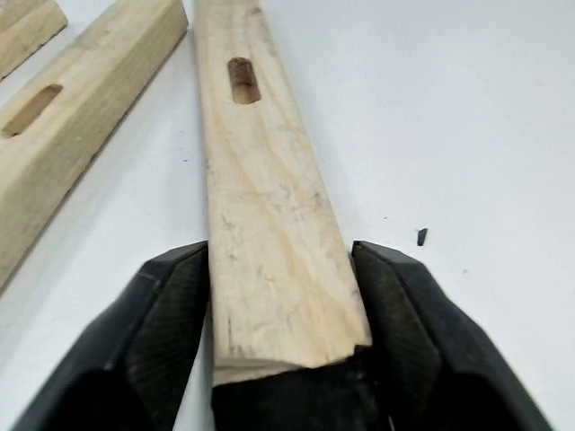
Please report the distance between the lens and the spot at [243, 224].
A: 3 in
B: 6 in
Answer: A: 3 in
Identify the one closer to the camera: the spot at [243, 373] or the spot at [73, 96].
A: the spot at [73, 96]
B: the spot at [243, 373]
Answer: B: the spot at [243, 373]
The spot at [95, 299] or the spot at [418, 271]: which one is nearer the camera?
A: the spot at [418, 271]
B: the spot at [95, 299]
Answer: A: the spot at [418, 271]
